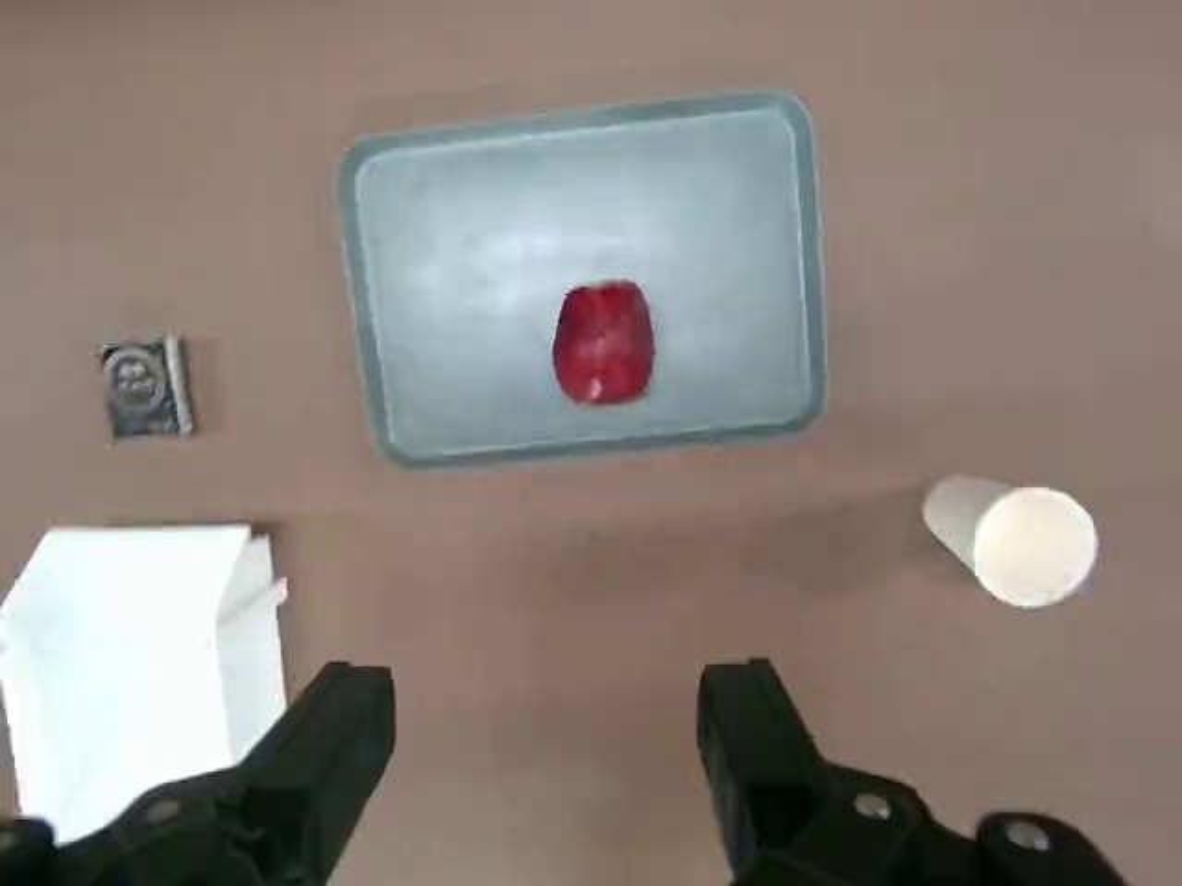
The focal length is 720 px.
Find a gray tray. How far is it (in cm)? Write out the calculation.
Location: (684, 198)
Endpoints: (354, 301), (819, 258)
Size in the image = √((819 − 354)² + (301 − 258)²) = 467 px
Actual size ≈ 35.1 cm
Depth = focal length × actual size ÷ size in the image = 720 × 35.1 ÷ 467 = 54.1 cm
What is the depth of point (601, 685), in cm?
58.8
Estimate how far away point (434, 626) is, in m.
0.58
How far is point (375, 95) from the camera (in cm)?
51.9
